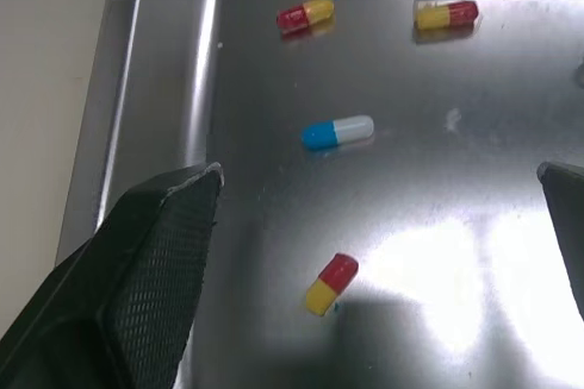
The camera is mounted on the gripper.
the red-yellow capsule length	0.02 m
